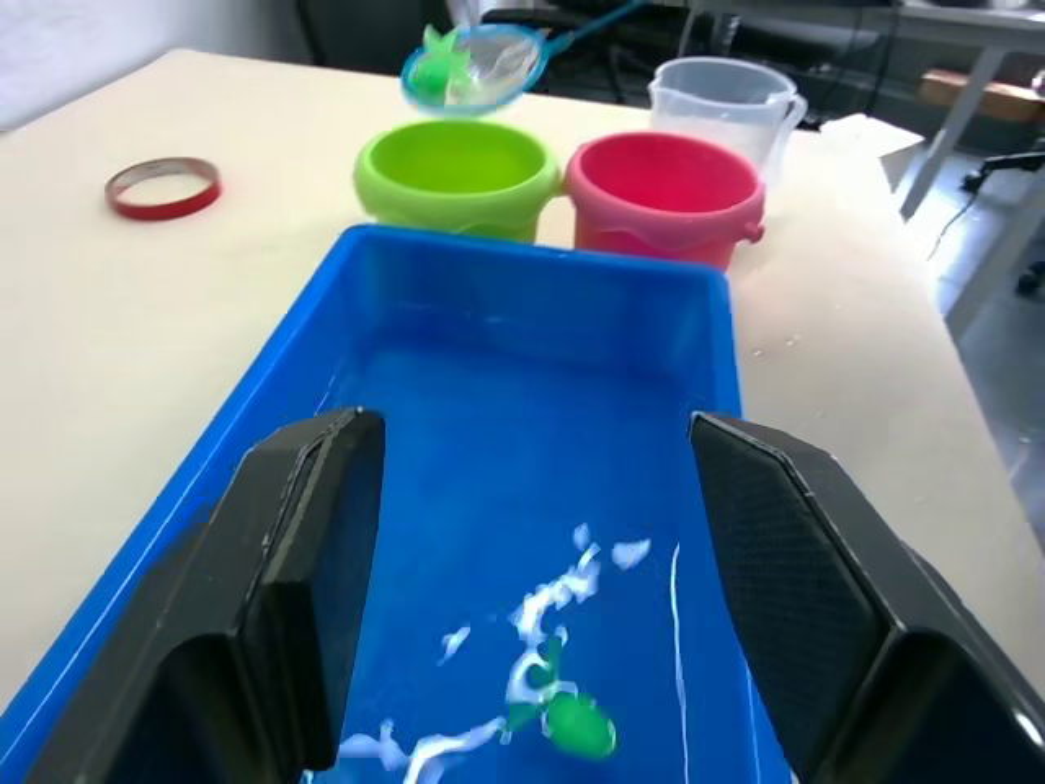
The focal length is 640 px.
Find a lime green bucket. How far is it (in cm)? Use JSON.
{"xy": [444, 175], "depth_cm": 42.0}
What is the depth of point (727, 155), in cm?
39.3
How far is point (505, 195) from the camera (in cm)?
35.5
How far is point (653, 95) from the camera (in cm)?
43.6
